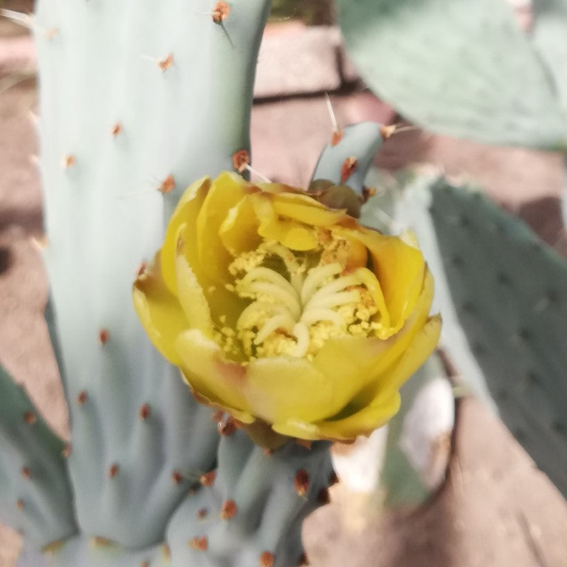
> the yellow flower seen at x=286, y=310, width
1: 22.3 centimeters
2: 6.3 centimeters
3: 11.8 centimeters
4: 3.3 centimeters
2: 6.3 centimeters
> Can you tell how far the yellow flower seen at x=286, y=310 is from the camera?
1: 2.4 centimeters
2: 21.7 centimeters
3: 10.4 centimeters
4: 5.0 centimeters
2: 21.7 centimeters
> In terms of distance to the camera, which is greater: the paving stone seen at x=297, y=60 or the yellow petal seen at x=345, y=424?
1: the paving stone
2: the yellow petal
1: the paving stone
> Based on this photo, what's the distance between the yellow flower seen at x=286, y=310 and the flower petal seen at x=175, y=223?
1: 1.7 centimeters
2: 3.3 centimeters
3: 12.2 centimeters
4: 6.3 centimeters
2: 3.3 centimeters
